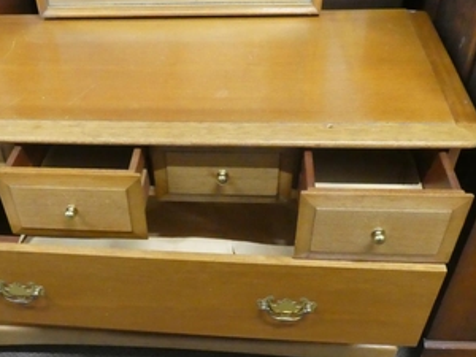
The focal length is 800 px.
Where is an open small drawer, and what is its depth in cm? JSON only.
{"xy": [380, 205], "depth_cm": 119.1}
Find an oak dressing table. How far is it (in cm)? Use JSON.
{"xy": [180, 181], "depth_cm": 132.4}
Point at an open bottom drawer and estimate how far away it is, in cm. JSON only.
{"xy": [151, 287], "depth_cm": 131.8}
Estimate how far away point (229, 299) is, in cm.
131.7
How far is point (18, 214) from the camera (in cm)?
131.3
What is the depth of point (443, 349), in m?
1.50
